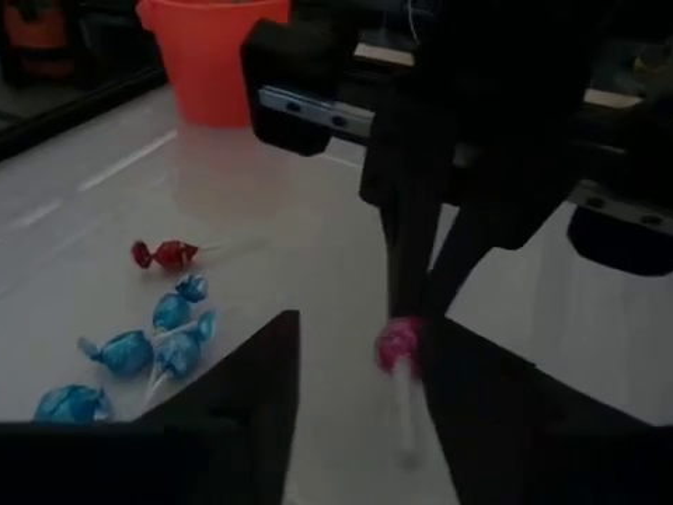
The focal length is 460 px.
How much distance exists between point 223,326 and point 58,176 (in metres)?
0.231

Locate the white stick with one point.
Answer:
(403,418)

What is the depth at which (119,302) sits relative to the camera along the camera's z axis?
0.279 metres

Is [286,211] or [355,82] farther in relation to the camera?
[286,211]

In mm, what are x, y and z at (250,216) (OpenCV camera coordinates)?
(-68, -28, 356)

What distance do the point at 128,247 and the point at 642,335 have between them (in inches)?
13.66

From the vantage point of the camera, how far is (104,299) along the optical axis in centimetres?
27.9

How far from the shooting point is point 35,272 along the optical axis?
0.293 meters

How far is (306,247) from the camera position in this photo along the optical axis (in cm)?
33.2

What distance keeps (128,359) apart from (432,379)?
0.624 ft

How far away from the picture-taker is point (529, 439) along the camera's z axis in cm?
6.1

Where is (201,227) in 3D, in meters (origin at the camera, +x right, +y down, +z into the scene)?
(-0.102, -0.018, 0.340)

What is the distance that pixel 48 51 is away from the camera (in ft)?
7.677

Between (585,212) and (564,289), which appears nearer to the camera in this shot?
(585,212)

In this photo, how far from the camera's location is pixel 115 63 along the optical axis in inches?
86.81

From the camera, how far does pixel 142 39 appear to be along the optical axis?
207.5 cm

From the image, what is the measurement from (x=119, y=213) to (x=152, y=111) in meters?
0.190
